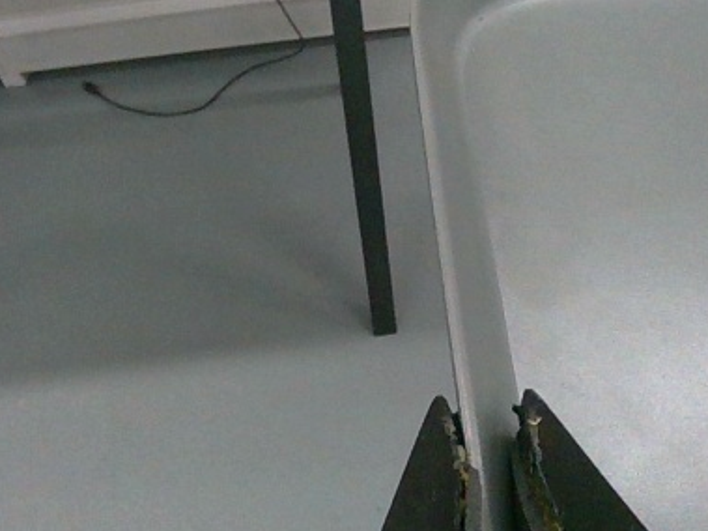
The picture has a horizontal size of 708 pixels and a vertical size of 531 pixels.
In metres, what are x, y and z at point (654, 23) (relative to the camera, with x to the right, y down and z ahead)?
(0.060, -0.049, 0.146)

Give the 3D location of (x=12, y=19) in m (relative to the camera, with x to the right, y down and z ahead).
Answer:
(-0.636, -0.460, 1.446)

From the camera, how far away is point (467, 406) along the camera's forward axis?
88 millimetres

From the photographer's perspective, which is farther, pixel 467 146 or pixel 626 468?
pixel 467 146

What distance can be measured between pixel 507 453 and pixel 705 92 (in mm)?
84

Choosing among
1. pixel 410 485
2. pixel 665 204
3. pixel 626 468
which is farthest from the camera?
pixel 665 204

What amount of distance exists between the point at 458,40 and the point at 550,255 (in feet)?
0.168

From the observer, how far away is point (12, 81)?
1.567 m

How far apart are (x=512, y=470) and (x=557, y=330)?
3.2 cm

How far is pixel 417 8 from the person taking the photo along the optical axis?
14.0cm

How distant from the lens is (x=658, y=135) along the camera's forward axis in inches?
5.19

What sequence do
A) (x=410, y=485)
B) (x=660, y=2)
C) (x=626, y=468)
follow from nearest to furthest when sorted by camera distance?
(x=410, y=485) < (x=626, y=468) < (x=660, y=2)

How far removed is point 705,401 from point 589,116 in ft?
0.188

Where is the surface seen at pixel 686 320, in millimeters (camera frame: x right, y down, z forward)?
(50, 8, 111)

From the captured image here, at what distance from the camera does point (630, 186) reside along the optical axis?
0.126 metres

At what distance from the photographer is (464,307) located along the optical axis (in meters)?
0.107

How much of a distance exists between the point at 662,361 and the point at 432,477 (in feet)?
0.155

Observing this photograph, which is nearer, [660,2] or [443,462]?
[443,462]

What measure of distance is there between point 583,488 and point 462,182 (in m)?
0.064

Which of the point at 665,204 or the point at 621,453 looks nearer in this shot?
the point at 621,453

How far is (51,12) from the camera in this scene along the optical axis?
4.738ft

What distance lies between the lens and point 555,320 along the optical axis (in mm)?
114

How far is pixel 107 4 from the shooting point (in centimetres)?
143.6
